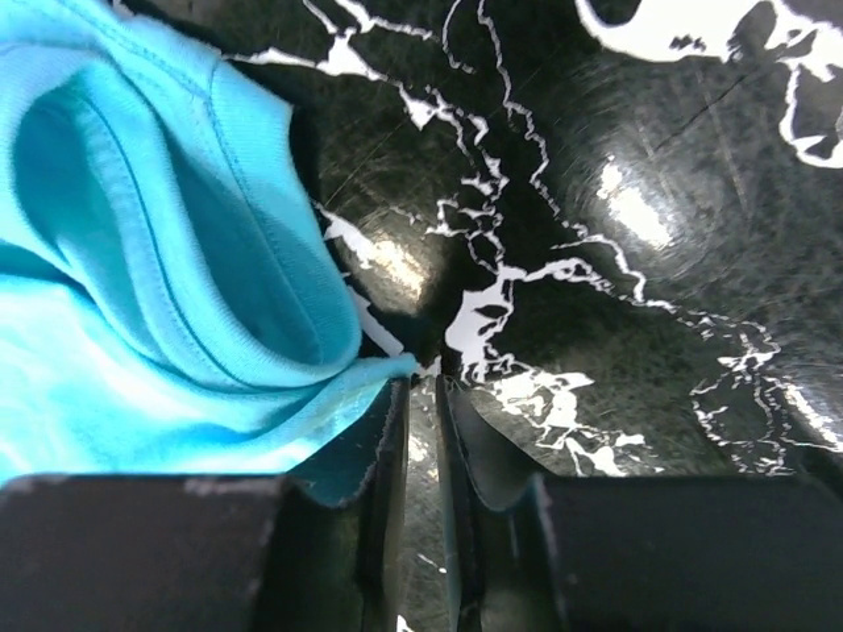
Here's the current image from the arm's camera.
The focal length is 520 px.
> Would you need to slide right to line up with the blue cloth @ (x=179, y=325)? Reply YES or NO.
NO
